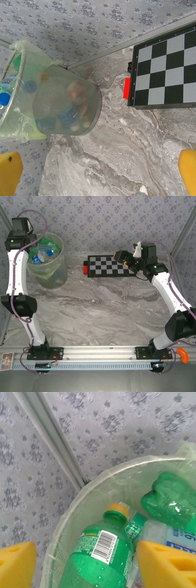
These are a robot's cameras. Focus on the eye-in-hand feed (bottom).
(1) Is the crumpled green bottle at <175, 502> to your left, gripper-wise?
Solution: Nope
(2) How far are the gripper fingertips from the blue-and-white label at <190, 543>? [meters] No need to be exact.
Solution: 0.11 meters
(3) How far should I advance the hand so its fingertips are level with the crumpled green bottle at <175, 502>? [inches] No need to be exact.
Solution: 4 inches
